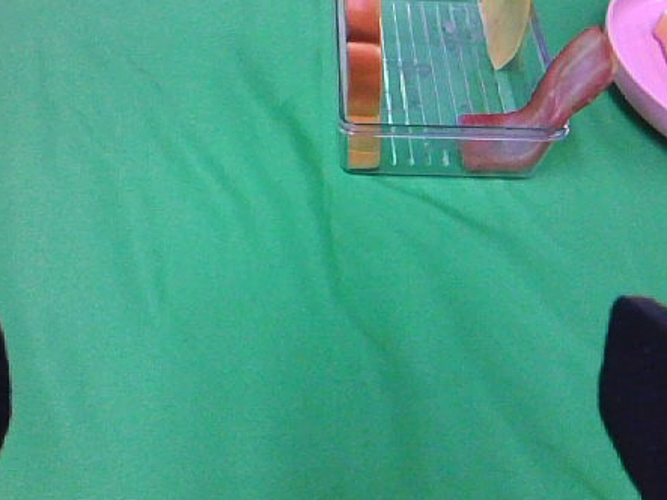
How far am I from the bacon at (580, 74), measured at the fingertips?
A. 20cm
B. 34cm
C. 103cm
D. 59cm
B
